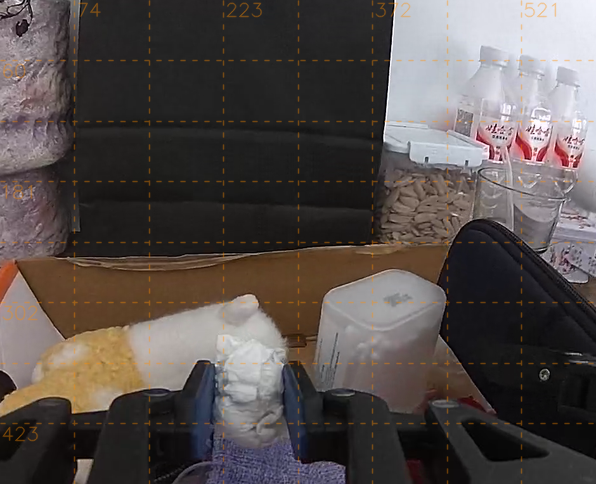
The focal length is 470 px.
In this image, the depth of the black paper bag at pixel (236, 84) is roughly 36.0 cm.
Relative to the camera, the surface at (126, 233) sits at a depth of 38.6 cm.
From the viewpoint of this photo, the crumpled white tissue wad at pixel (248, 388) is 13.8 cm away.
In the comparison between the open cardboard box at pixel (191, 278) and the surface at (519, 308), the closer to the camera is the surface at (519, 308).
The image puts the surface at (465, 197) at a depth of 43.0 cm.
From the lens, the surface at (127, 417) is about 8.1 cm away.
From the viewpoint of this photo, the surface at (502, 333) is 20.0 cm away.
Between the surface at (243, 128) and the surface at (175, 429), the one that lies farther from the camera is the surface at (243, 128).
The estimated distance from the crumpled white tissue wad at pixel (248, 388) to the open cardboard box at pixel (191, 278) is 16.1 cm.
